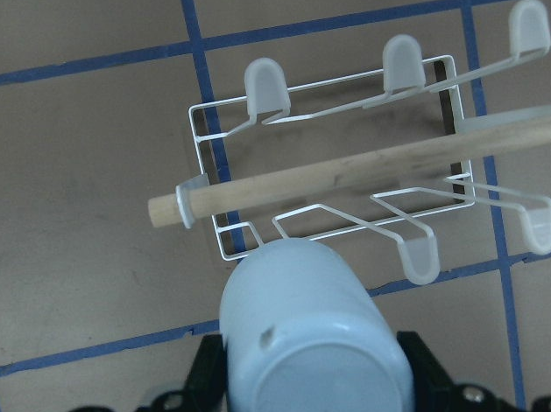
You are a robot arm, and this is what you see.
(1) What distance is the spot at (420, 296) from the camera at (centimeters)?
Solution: 38.2
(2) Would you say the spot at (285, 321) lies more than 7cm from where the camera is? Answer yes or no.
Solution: yes
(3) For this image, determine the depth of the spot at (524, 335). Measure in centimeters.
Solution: 39.7
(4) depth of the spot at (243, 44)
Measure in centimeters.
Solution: 34.0
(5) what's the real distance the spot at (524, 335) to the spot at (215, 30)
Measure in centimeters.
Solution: 40.6
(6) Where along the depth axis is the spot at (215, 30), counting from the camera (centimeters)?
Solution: 33.6
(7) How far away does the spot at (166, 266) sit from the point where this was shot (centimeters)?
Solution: 35.7
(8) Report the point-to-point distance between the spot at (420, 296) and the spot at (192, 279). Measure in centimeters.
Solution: 21.2
